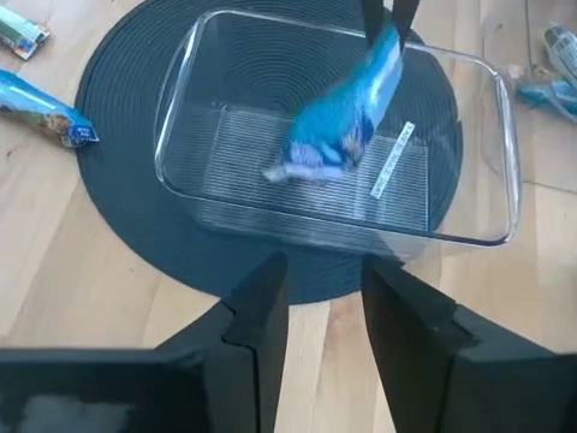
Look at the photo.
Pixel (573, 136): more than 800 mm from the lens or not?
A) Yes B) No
B
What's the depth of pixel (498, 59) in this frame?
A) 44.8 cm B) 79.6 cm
A
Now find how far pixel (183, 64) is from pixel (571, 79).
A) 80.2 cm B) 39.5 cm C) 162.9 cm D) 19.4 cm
B
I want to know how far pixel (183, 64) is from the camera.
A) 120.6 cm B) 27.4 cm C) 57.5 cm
B
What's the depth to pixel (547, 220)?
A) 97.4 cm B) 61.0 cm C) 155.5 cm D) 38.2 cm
D
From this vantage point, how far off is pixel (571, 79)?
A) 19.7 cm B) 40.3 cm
B
